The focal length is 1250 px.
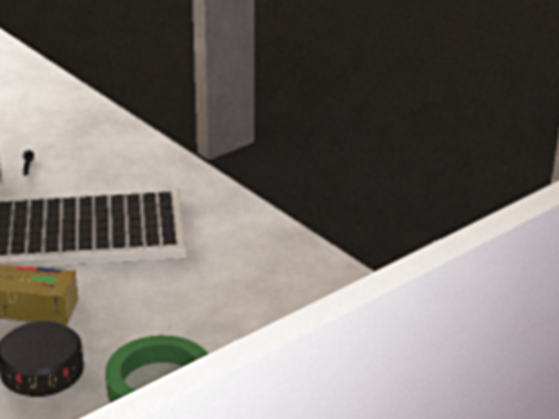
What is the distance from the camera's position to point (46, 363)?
1.20m

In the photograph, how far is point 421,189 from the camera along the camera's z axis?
2.73 m

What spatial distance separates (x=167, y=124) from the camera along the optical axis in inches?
116.93

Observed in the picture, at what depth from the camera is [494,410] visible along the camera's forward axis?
0.94 m

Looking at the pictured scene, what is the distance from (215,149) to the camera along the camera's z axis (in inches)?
111.09

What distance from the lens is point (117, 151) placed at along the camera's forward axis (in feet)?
5.31

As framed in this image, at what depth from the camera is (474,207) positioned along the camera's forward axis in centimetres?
267.1

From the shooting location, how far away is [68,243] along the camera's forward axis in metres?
1.41
